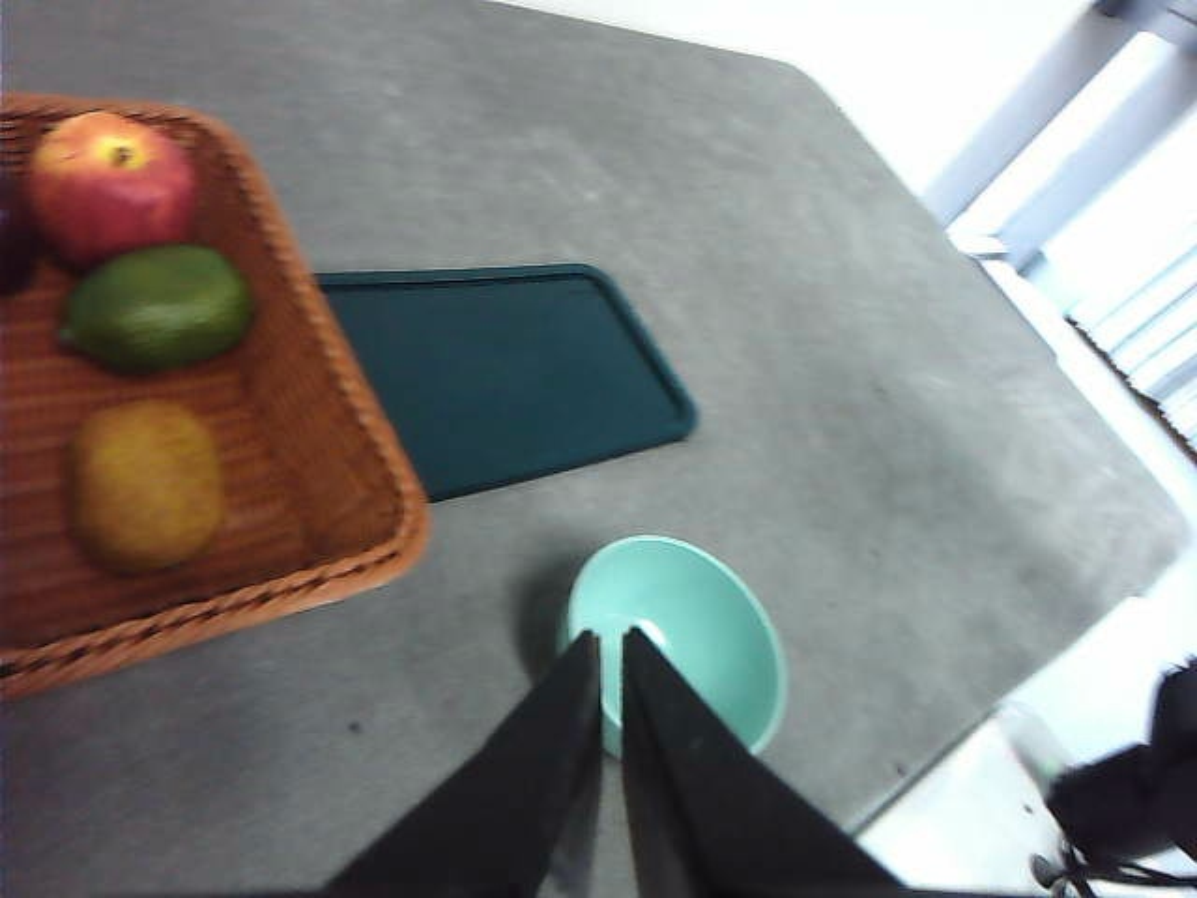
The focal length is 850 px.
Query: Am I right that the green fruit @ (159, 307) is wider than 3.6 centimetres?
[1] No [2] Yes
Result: [2] Yes
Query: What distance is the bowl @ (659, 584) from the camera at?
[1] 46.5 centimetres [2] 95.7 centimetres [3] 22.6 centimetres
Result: [1] 46.5 centimetres
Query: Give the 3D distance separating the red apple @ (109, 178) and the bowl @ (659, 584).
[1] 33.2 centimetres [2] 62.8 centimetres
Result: [1] 33.2 centimetres
